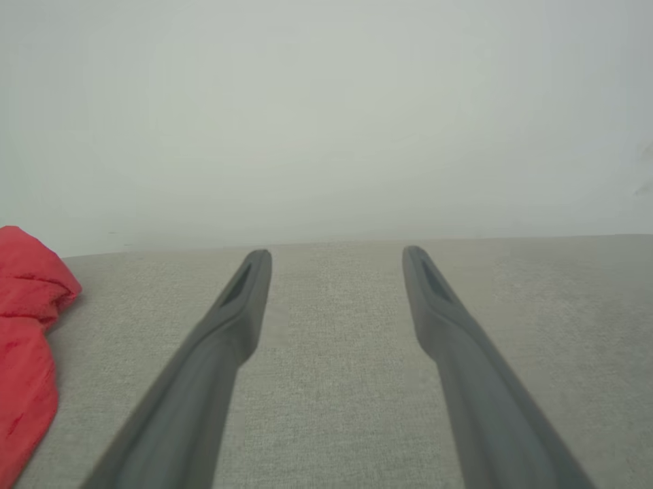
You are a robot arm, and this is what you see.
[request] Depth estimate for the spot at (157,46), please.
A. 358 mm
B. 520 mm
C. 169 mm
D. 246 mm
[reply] B
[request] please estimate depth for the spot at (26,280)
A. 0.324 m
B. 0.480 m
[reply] A
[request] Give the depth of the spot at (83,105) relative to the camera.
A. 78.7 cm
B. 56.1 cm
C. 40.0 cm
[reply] B
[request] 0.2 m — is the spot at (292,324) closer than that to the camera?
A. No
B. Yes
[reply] A
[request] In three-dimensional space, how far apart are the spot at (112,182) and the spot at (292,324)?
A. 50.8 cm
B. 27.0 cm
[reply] A
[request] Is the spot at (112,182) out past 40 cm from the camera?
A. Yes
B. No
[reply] A
